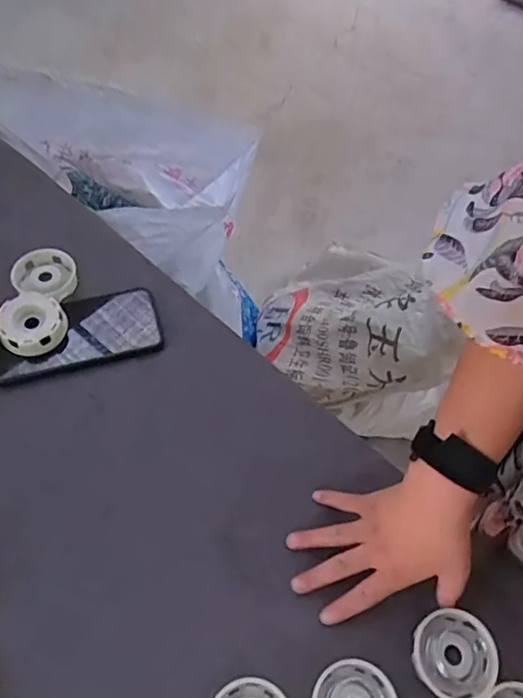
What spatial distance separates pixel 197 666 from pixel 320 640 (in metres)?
0.09

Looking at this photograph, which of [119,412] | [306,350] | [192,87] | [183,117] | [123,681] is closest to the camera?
[123,681]

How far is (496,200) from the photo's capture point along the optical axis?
33.8 cm

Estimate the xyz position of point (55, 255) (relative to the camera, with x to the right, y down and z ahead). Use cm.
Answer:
(-20.6, -9.4, 56.4)

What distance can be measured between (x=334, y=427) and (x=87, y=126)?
1.679 feet

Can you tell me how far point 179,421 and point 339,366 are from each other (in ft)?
1.20

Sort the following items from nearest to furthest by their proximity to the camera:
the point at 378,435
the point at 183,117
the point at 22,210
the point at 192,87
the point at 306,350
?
1. the point at 22,210
2. the point at 183,117
3. the point at 306,350
4. the point at 378,435
5. the point at 192,87

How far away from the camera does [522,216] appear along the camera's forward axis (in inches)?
12.87

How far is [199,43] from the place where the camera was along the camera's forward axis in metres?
1.11

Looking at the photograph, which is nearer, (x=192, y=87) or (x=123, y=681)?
(x=123, y=681)

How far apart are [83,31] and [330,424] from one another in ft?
3.42

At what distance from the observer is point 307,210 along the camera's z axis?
3.888 ft

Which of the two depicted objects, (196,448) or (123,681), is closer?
(123,681)

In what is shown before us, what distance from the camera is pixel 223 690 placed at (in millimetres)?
411

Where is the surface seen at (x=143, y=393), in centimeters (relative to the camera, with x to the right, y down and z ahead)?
(-10.9, 4.1, 51.9)

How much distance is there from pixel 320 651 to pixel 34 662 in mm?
207

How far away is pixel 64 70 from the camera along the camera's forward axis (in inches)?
48.43

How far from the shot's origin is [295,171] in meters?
1.17

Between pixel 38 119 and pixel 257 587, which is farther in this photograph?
pixel 38 119

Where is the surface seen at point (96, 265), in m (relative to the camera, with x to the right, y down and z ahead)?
(-0.166, -0.084, 0.566)

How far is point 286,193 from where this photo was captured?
1179 mm

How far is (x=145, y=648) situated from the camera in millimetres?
421

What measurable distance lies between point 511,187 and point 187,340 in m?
0.32
